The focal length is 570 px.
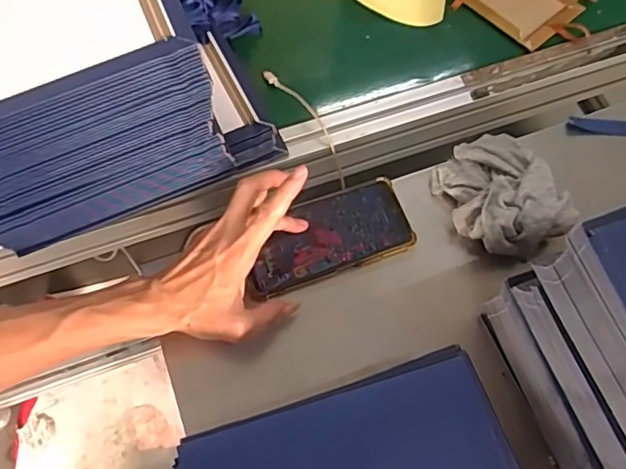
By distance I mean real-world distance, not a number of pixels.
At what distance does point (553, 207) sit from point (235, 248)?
289 mm

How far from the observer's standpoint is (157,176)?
50.0 centimetres

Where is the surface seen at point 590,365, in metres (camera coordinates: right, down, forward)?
(0.195, 0.092, 0.400)

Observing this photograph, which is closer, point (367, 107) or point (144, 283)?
point (144, 283)

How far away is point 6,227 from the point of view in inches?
18.47

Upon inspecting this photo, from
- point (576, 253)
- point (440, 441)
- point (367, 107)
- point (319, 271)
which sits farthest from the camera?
point (367, 107)

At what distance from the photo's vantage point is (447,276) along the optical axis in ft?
1.805

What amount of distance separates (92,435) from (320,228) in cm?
88.4

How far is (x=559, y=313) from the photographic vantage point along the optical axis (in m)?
0.417

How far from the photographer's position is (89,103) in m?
0.413

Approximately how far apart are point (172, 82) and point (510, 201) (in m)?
0.310

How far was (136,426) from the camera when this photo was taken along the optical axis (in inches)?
46.65

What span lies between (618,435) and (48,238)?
1.575 ft

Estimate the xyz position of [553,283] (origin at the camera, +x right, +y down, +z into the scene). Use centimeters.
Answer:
(17.7, 3.6, 41.8)

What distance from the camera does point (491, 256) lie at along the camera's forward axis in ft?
1.823

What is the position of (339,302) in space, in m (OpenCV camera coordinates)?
(0.026, 0.066, 0.555)

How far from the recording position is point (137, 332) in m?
0.459

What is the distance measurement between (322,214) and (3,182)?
0.275 metres

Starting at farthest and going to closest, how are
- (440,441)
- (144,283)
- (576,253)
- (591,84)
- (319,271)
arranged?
(591,84)
(319,271)
(144,283)
(440,441)
(576,253)

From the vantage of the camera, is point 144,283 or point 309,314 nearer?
point 144,283

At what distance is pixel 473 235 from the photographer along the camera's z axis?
539mm

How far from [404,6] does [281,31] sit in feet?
0.520
